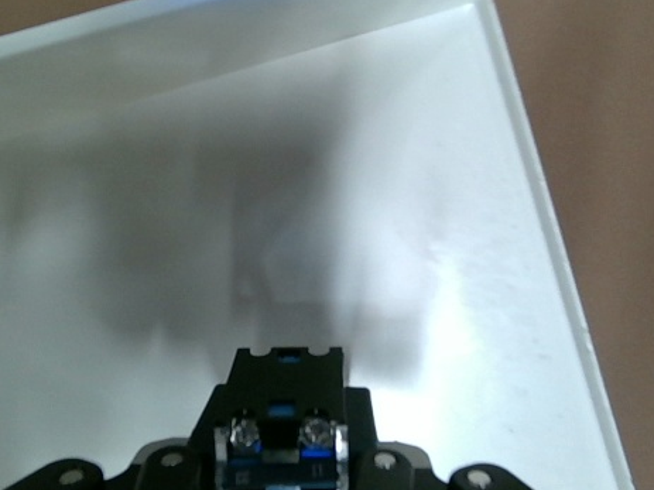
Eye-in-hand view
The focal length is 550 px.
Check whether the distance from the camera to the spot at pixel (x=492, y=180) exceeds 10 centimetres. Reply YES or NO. YES
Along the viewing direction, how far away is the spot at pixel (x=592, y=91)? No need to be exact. 20 centimetres
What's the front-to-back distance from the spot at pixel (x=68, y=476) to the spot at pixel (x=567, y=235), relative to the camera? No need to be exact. 9 centimetres
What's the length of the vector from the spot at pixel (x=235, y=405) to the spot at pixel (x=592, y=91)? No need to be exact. 17 centimetres
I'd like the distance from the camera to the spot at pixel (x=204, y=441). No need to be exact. 13 centimetres
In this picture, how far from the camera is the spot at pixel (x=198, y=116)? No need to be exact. 19 centimetres
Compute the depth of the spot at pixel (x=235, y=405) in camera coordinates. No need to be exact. 12 centimetres
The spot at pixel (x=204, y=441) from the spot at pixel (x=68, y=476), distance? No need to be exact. 3 centimetres
